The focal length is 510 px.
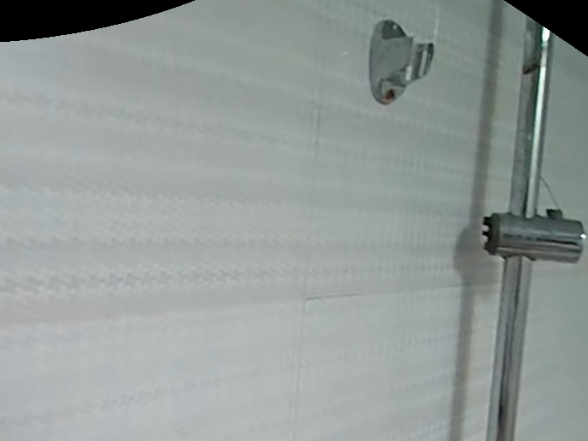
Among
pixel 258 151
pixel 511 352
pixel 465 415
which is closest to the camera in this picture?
pixel 258 151

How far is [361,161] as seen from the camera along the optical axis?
396 mm

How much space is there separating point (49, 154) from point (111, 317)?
9.4cm

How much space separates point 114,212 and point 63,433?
0.120 m

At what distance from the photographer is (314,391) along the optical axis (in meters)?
0.389

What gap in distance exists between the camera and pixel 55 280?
261 mm

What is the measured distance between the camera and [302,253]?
370mm

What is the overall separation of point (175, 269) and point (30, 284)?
80 millimetres

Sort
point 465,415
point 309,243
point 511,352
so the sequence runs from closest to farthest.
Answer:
1. point 309,243
2. point 511,352
3. point 465,415

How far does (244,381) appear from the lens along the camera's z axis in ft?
1.125

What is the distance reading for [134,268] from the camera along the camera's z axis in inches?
11.37

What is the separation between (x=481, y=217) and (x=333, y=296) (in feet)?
0.630

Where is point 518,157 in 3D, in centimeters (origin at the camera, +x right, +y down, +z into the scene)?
(20.7, -5.8, 46.7)

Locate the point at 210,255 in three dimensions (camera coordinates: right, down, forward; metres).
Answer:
(-0.053, 0.022, 0.320)

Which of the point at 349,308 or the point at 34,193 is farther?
the point at 349,308

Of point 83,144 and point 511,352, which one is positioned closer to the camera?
point 83,144

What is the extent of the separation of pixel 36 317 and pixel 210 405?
0.125 meters

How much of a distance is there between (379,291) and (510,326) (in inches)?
5.17

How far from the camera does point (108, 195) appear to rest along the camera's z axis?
27.5 centimetres

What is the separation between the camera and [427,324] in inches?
18.87

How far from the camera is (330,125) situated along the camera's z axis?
1.206ft

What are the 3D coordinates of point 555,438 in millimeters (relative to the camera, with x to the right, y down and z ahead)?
(423, 353, 817)

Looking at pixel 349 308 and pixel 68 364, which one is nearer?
pixel 68 364
